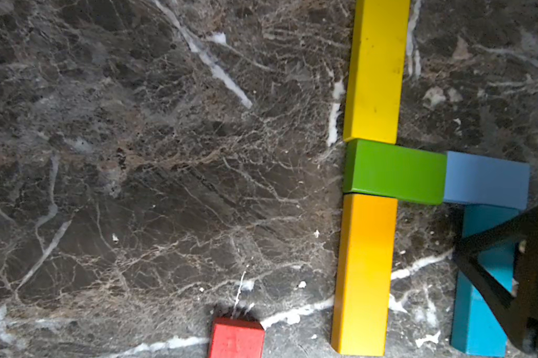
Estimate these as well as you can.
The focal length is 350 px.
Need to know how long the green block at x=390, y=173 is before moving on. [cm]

6.5 cm, roughly.

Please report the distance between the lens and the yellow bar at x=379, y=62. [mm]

About 212 mm.

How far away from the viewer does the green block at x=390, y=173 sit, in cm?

Maybe 21.3 cm.

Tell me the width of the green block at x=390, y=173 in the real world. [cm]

Approximately 3.0 cm.

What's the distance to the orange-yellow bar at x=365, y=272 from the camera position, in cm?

Roughly 21.2 cm from the viewpoint.

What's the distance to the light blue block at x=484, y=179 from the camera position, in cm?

Roughly 22.4 cm from the viewpoint.

